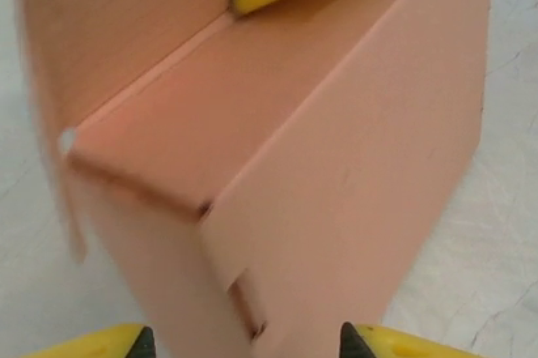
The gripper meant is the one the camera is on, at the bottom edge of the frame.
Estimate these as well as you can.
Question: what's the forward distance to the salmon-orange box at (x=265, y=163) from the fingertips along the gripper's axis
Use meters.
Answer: 0.015

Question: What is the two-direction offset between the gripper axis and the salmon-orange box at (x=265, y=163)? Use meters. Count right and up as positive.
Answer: 0.003, 0.031

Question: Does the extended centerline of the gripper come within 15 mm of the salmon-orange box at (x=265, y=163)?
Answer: no

